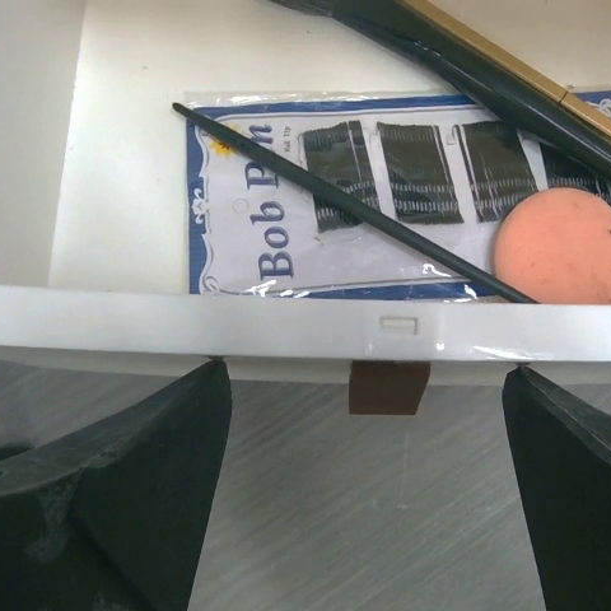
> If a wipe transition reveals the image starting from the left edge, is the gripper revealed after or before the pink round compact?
Before
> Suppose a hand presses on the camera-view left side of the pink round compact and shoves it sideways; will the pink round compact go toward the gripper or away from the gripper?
Away from the gripper
